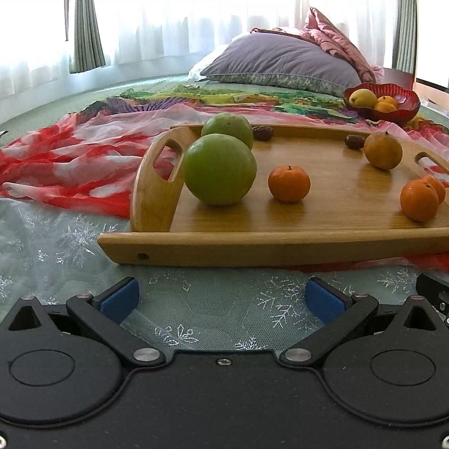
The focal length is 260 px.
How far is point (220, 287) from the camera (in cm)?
15.4
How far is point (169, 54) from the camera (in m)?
1.427
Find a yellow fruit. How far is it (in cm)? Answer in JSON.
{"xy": [362, 98], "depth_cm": 52.0}
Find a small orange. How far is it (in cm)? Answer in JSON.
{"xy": [289, 183], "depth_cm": 20.5}
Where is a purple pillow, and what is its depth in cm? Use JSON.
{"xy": [258, 58], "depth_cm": 88.5}
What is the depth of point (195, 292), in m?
0.151
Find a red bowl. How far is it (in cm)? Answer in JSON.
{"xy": [408, 100], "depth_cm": 49.8}
